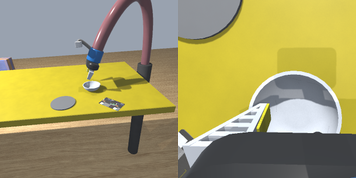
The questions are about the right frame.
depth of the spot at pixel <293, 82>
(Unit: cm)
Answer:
18.1 cm
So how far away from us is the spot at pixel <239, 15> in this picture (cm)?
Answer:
20.0 cm
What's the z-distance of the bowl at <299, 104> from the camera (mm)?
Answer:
188 mm
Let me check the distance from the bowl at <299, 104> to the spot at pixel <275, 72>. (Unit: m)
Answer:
0.040 m
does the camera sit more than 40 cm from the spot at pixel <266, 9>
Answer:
no
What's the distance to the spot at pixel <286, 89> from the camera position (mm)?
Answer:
188 mm
